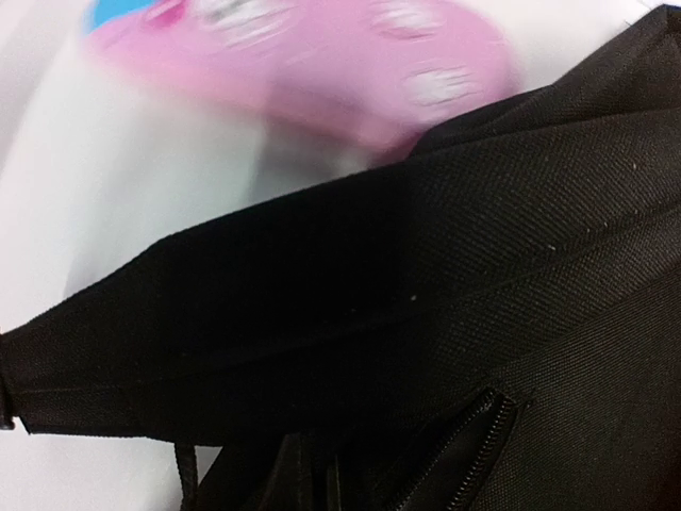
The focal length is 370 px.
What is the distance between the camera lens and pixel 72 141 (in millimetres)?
154

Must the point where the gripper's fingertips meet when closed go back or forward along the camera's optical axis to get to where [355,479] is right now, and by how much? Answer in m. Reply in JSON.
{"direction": "back", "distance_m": 0.027}

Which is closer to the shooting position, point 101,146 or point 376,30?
point 376,30

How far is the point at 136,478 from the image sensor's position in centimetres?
12.5

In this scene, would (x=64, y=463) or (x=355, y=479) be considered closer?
(x=355, y=479)

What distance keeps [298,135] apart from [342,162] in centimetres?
2.4

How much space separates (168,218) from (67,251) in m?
0.056

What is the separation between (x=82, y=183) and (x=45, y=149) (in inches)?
1.60

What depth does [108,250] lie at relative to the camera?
14.5cm

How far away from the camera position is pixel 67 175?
15.0cm

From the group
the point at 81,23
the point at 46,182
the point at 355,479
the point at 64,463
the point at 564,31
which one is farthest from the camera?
the point at 564,31

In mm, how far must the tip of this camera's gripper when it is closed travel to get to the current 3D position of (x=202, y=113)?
153

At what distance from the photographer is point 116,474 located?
124 mm

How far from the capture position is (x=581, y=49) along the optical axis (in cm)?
19.6

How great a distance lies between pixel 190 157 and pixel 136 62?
78 mm

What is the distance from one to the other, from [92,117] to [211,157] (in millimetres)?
79

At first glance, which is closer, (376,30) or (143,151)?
(376,30)

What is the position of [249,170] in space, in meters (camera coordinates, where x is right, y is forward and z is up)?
(-0.037, 0.157, 0.038)

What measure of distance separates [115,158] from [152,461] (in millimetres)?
141

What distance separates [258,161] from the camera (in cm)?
15.8

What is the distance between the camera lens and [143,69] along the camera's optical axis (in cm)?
16.5

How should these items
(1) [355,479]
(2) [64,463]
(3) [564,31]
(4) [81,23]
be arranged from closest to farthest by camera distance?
(1) [355,479]
(2) [64,463]
(4) [81,23]
(3) [564,31]

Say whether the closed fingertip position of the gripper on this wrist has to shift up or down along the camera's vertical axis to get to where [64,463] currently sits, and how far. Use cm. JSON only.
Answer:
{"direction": "down", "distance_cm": 4.7}

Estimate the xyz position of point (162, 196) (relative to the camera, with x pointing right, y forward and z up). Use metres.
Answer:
(-0.077, 0.151, 0.027)

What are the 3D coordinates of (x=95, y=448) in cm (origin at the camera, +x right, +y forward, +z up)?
(-10.7, 12.6, -8.7)

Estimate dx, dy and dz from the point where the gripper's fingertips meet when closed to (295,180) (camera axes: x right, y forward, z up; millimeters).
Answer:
(-19, 63, 84)

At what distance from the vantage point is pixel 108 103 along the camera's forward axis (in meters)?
0.160
